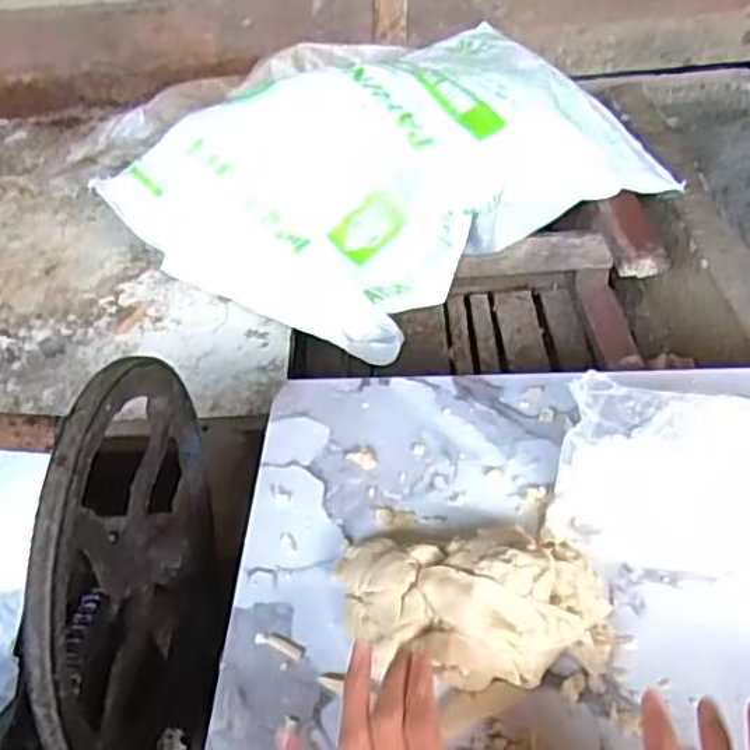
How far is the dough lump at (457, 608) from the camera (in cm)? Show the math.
Opposite edges: (344, 619), (610, 603)
True size: about 15.1 cm
Size in pixels = sqrt((610 - 344)^2 + (619 - 603)^2) = 266 px
Focal length: about 790 px
Depth = focal length * true size / size in pixels = 790 * 15.1 / 266 = 44.8 cm
